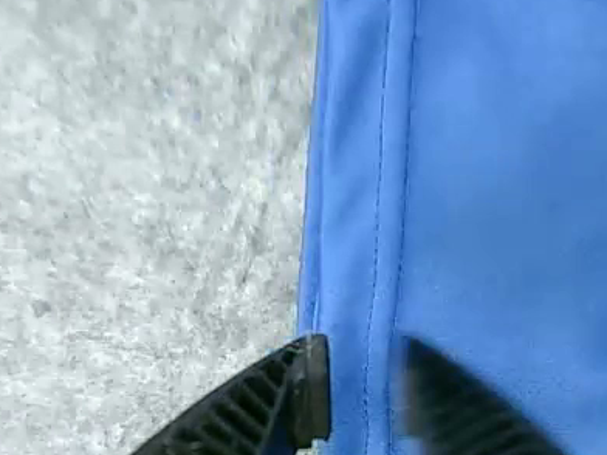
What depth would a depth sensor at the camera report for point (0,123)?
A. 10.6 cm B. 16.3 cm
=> B
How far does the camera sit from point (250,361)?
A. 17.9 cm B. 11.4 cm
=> A
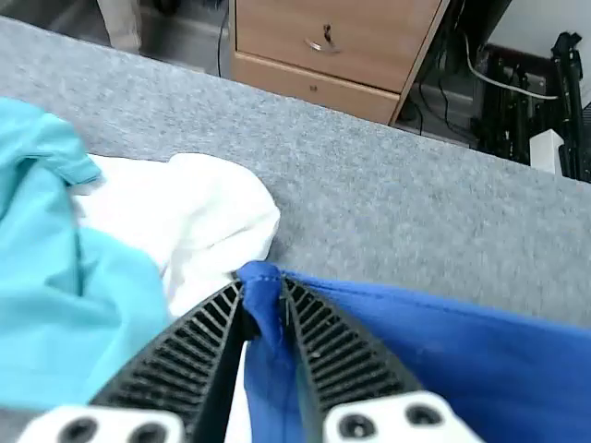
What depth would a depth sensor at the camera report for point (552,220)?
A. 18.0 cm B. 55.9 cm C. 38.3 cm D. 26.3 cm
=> C
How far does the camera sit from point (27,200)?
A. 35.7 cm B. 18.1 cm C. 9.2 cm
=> A
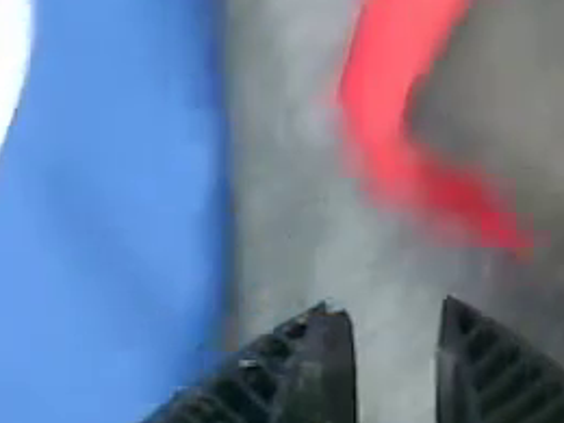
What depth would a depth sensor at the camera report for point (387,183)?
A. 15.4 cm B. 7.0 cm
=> A
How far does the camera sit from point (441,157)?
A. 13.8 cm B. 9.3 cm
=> A
